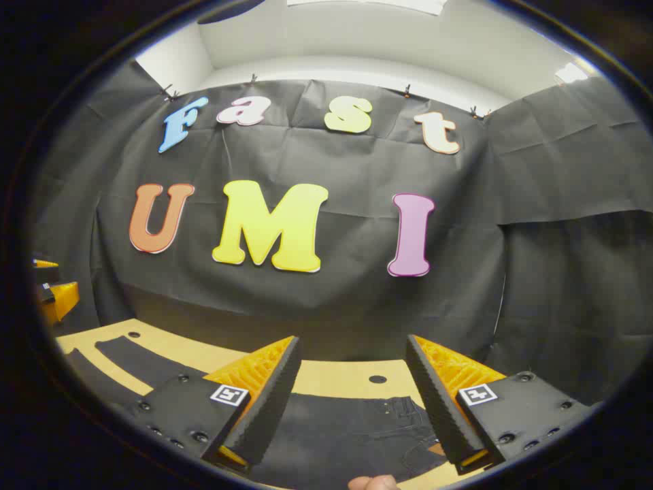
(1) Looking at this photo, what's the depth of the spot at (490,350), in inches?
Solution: 24.7 in.
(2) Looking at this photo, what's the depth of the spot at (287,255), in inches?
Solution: 26.0 in.
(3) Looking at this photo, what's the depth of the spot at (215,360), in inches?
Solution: 22.1 in.
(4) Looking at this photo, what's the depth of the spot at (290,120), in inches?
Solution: 29.1 in.
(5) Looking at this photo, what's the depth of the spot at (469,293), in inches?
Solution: 27.6 in.
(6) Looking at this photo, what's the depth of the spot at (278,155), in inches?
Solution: 27.9 in.
